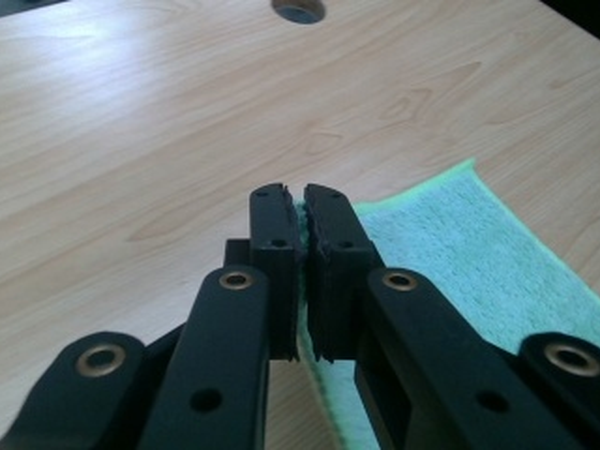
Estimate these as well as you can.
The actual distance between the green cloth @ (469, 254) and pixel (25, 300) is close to 24.3 cm.
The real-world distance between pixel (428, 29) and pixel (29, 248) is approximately 36.2 cm.
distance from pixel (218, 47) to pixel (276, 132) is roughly 9.1 cm
